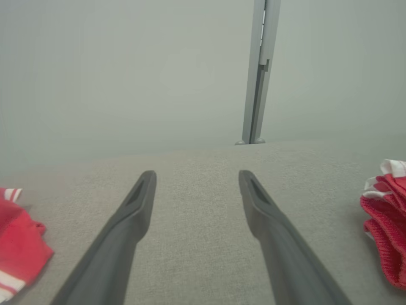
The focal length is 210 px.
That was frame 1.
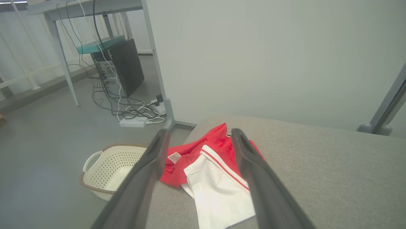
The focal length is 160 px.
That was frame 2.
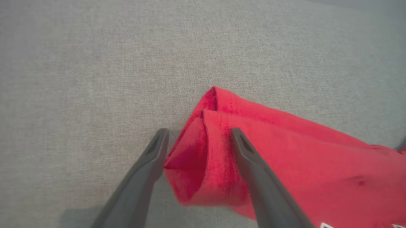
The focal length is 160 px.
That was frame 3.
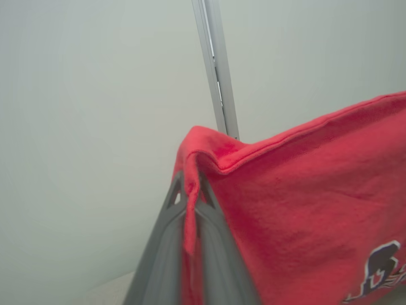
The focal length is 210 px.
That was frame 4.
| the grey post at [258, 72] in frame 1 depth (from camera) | 646 millimetres |
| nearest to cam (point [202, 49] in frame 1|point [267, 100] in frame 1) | point [202, 49] in frame 1 |
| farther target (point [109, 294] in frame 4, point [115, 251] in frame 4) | point [115, 251] in frame 4 |
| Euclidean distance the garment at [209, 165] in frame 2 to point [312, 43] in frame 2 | 564 millimetres |
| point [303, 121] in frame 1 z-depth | 733 millimetres |
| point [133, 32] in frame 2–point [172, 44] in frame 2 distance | 2861 millimetres |
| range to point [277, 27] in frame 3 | 181 millimetres |
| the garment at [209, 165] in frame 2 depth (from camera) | 277 millimetres |
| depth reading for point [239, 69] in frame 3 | 152 millimetres |
